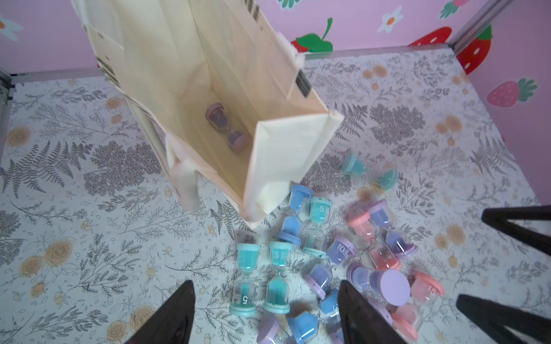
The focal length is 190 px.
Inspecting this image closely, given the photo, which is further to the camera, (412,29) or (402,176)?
(412,29)

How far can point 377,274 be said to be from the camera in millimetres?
285

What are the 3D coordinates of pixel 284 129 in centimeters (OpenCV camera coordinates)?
(1.1, -3.4, 14.2)

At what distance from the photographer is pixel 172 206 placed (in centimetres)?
36.3

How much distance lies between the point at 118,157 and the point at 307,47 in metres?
0.498

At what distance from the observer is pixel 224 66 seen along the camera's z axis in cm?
29.1

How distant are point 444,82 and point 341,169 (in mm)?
395

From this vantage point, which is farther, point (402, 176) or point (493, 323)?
point (402, 176)

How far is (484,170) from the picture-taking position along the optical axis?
1.448 feet

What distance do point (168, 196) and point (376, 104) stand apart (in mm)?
507

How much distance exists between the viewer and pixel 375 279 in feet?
0.932

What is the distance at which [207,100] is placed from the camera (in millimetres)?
409

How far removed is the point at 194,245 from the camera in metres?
0.348

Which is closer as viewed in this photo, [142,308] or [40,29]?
[142,308]

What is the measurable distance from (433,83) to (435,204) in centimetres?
30.9

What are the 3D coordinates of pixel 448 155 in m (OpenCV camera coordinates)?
(0.418, -0.049, 0.445)

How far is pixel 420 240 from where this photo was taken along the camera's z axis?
0.385 m
